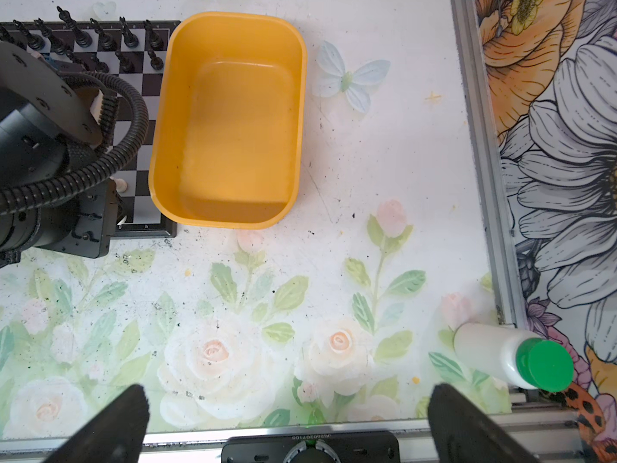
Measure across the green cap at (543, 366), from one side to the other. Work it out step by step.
True span: about 4.1 cm
Edges: (534, 385), (556, 342)
Span in the image = sqrt((556 - 534)^2 + (385 - 342)^2) = 48 px
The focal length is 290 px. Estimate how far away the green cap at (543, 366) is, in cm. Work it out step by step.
Distance = focal length * true span / span in the image = 290 * 4.1 / 48 = 24.8 cm
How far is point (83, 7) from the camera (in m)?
0.42
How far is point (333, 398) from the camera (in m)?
0.34
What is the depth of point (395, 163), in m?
0.39
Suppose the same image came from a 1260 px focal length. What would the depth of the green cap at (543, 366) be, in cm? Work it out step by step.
Distance = focal length * true span / span in the image = 1260 * 4.1 / 48 = 107.6 cm
